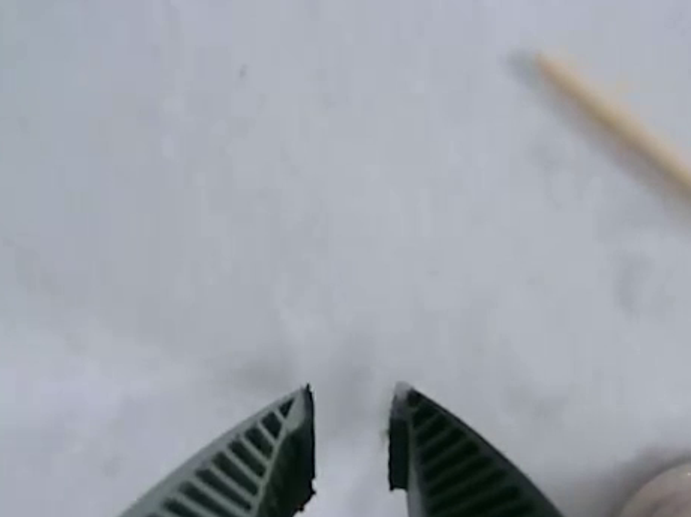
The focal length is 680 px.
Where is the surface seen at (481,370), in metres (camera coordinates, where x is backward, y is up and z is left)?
(-0.150, -0.025, -0.030)

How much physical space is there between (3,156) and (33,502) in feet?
0.254

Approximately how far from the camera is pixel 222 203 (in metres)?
0.137

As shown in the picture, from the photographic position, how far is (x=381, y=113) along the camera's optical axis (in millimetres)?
135

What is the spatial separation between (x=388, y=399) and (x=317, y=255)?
36 millimetres

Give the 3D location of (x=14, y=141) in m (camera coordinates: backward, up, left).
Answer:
(-0.132, 0.023, 0.064)

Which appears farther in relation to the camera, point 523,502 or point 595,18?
point 595,18

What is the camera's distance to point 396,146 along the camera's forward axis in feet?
0.449

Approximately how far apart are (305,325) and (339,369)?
0.013 metres

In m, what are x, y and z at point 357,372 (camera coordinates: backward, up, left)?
(-0.148, -0.025, -0.003)

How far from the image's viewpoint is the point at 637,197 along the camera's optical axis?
5.61 inches

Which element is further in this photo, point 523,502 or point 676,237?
point 676,237

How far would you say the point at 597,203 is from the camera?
14.2 cm

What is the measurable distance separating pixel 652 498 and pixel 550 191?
7.4cm

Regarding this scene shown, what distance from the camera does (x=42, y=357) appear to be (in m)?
0.143

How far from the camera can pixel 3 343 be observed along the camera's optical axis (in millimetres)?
142

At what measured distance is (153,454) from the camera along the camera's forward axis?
0.150 meters

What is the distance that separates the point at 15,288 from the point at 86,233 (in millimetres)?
19

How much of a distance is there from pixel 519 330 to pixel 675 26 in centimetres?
6.7

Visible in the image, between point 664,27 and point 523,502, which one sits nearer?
point 523,502

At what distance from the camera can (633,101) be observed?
5.42 inches
